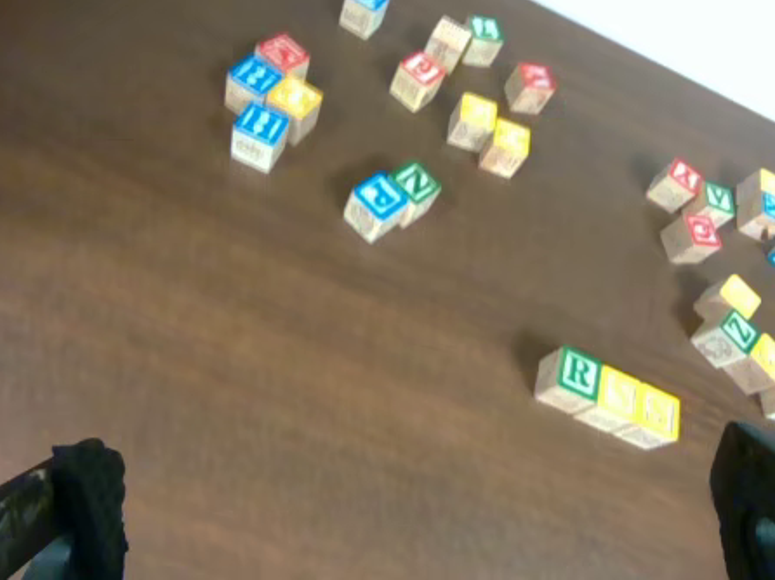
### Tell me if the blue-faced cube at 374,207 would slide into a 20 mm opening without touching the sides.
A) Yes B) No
B) No

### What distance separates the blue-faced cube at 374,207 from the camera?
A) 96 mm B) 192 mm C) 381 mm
C) 381 mm

